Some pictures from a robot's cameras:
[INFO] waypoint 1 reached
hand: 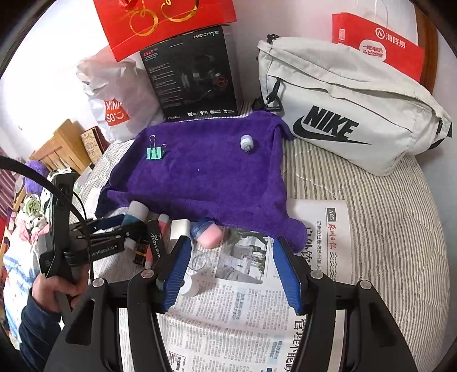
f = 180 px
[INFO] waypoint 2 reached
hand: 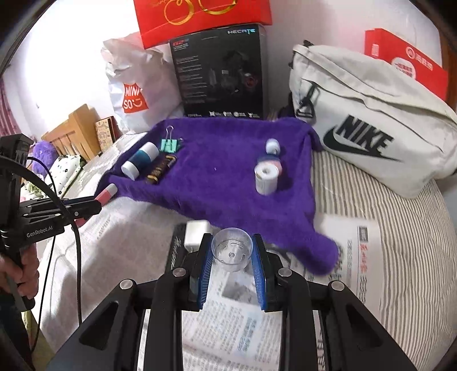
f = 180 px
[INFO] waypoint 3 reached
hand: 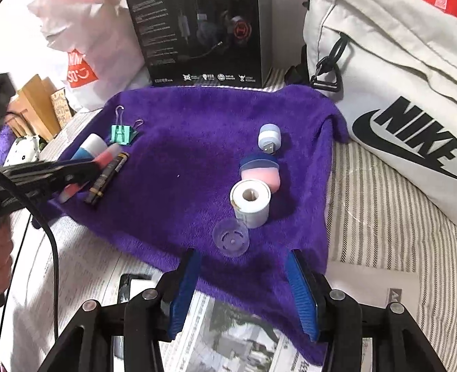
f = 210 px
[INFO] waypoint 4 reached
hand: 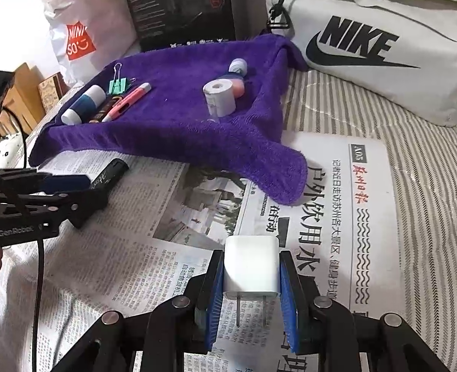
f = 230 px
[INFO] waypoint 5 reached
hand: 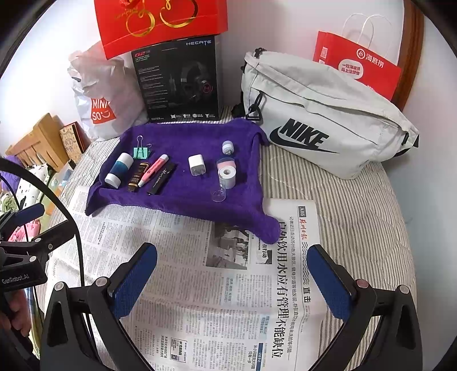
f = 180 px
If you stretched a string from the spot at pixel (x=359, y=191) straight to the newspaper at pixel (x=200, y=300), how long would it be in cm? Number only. 37.4
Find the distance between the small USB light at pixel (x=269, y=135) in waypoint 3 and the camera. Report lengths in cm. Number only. 20.3
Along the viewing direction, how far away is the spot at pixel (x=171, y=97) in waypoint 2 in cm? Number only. 38.7
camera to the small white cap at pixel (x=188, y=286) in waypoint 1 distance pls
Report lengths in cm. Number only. 17.5
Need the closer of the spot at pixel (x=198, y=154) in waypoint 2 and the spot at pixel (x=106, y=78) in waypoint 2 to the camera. spot at pixel (x=198, y=154) in waypoint 2
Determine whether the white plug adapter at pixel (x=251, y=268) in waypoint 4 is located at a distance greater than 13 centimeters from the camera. No
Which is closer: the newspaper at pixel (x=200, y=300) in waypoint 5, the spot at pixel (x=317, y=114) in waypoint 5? newspaper at pixel (x=200, y=300) in waypoint 5
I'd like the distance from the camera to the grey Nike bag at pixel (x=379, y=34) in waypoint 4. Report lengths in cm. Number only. 17.3
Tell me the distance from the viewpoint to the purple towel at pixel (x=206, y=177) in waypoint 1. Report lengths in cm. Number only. 30.0
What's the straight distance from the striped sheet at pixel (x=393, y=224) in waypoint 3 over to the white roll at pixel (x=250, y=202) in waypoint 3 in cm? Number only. 14.4
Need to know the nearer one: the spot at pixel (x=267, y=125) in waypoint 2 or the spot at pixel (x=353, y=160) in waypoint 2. spot at pixel (x=353, y=160) in waypoint 2
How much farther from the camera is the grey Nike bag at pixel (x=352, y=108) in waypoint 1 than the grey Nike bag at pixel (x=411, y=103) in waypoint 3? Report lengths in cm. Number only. 7.9
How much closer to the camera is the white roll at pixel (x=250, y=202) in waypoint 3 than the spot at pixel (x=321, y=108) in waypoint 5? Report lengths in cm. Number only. 11.9
